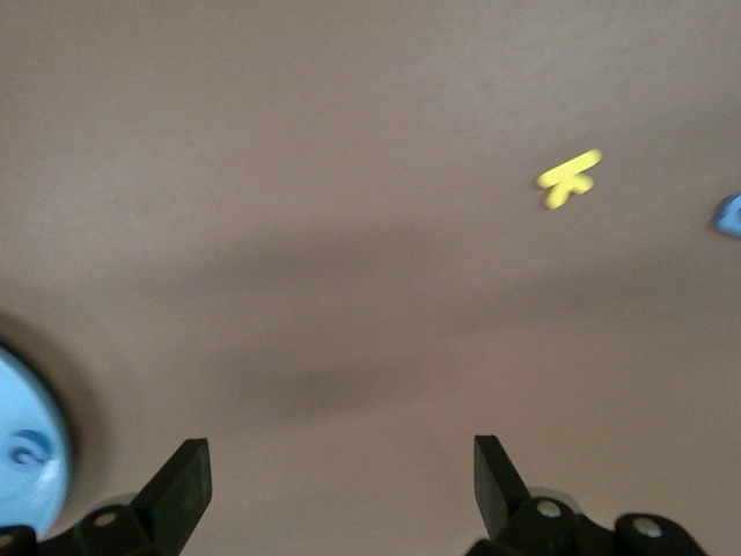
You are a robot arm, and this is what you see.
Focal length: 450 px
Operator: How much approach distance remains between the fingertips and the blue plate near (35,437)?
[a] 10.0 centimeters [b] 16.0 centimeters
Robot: b
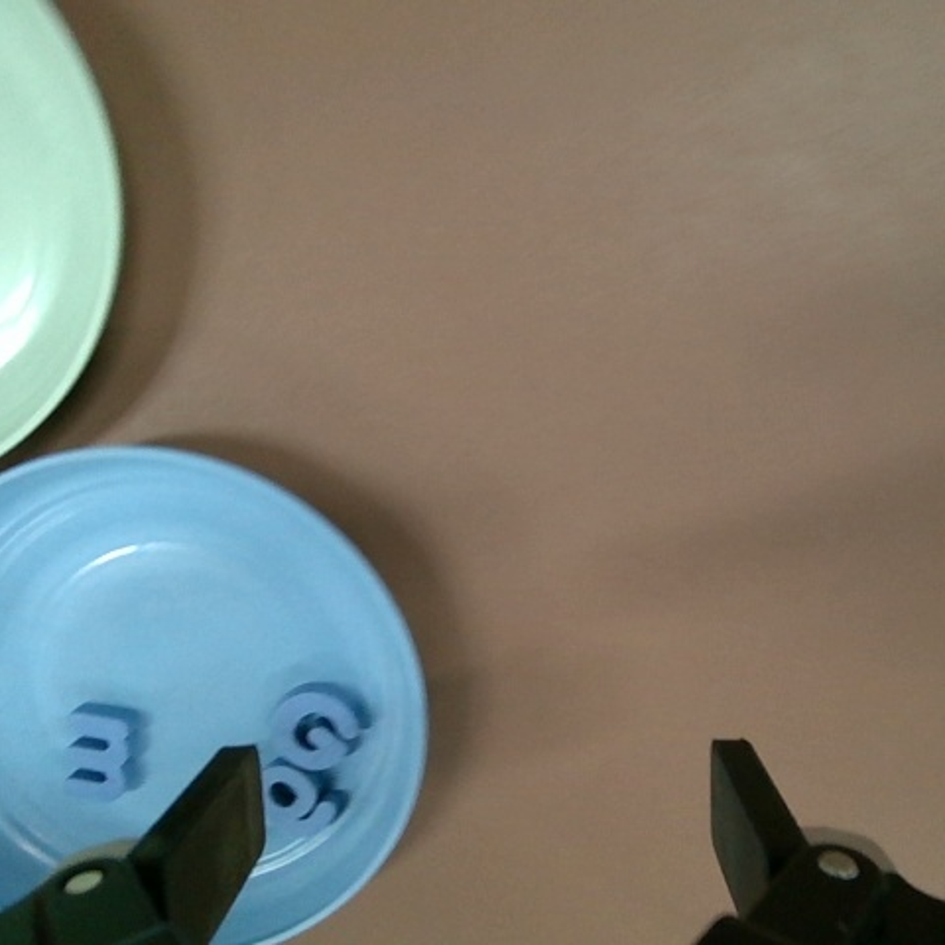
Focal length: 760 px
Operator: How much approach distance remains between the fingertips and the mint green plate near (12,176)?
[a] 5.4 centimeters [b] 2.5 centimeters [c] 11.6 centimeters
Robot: c
